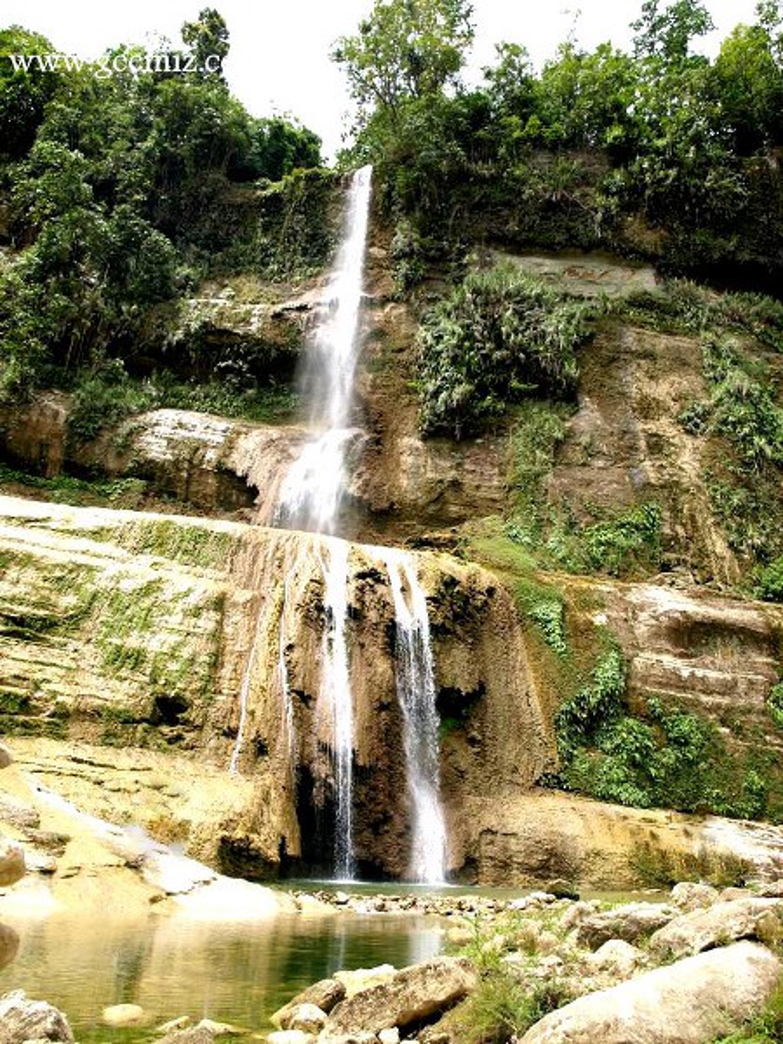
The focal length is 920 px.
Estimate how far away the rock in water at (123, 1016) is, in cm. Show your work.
Opposite edges: (101, 1016), (144, 1014)
True span: about 25.9 cm
Span in the image = sqrt((144 - 101)^2 + (1016 - 1014)^2) = 43 px
Distance from the camera = focal length * true span / span in the image = 920 * 25.9 / 43 = 554.1 cm
